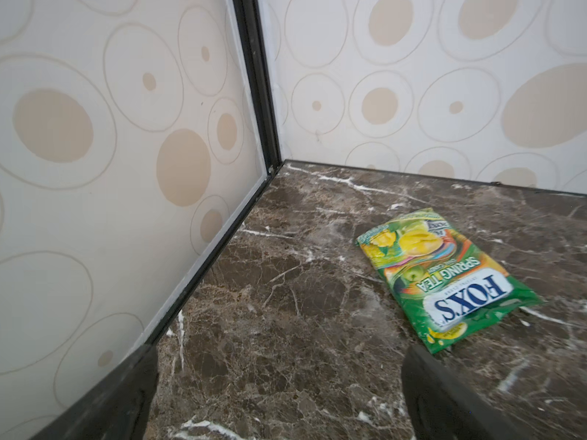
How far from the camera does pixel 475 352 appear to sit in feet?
0.806

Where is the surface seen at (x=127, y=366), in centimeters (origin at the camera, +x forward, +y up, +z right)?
(7.6, -4.4, -5.3)

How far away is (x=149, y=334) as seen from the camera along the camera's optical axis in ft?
1.095

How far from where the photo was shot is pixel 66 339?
244mm

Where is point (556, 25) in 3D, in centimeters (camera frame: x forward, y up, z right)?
(31.1, 21.7, 31.1)

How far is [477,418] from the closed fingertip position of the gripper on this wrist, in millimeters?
60

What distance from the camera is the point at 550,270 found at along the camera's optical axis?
29.7 centimetres

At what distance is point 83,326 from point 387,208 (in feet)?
1.379

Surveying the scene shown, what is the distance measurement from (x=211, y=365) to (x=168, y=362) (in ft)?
0.166

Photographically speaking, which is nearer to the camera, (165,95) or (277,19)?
(165,95)

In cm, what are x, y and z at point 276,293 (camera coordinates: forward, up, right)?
(30.9, -8.6, -2.2)

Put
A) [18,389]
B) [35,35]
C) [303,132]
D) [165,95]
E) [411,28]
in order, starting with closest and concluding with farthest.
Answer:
[35,35]
[18,389]
[165,95]
[411,28]
[303,132]

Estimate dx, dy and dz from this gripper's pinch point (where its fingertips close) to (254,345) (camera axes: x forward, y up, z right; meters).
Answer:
(0.174, -0.077, -0.037)

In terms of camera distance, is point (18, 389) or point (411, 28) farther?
point (411, 28)

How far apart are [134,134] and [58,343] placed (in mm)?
220

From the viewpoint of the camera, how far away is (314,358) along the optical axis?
0.832 ft

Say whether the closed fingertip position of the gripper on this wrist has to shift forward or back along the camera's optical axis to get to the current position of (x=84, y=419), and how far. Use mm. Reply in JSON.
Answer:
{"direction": "back", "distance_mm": 35}

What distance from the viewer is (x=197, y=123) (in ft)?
1.191

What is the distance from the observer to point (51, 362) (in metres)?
0.234

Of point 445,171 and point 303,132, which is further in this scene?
point 303,132

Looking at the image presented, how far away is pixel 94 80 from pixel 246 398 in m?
0.324

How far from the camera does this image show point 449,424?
0.073 meters

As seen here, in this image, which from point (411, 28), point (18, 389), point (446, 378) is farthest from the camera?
point (411, 28)

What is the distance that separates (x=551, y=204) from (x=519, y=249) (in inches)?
4.20

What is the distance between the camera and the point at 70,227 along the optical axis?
9.09 inches

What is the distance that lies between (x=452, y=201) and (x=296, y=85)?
322 mm

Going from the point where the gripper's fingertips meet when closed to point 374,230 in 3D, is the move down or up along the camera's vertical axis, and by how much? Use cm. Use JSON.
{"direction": "up", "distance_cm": 3.9}
